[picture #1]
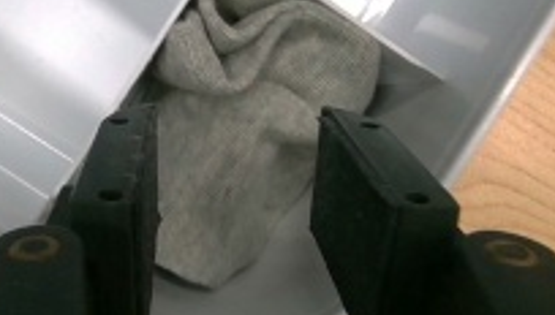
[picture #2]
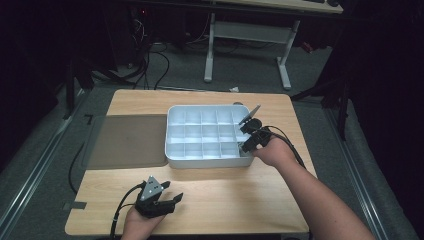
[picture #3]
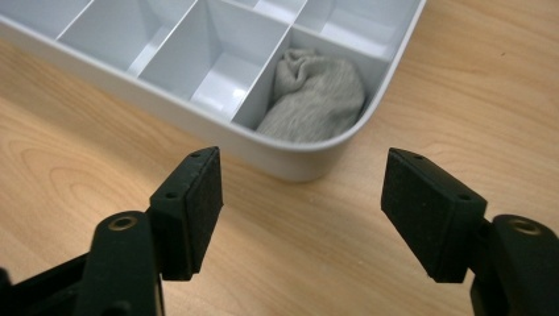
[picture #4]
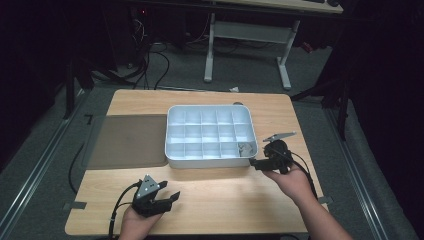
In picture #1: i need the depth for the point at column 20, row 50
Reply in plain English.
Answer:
171 mm.
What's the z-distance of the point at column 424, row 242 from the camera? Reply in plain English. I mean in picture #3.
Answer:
The depth is 79 mm.
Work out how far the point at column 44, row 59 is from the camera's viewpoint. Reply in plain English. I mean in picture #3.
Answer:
Maybe 229 mm.
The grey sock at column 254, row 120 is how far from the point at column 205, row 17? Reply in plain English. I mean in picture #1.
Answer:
Roughly 27 mm in a straight line.
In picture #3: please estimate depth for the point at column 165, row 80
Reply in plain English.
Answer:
Roughly 181 mm from the viewpoint.
